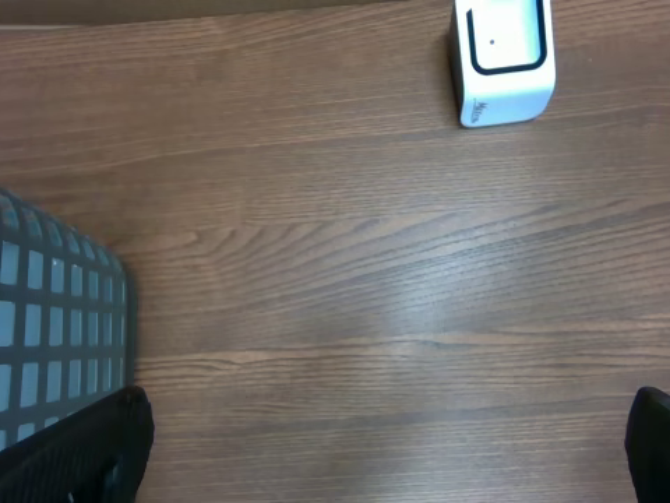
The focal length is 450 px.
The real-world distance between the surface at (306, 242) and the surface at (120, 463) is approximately 385 millimetres.
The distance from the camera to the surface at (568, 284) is 431 millimetres.
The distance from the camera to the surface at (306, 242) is 471 millimetres.
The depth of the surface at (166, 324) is 471 millimetres.
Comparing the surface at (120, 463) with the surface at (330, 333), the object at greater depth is the surface at (330, 333).
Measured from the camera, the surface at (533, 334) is 426 millimetres away.
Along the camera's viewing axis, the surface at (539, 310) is 429 millimetres out.
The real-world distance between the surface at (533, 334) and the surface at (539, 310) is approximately 24 millimetres.
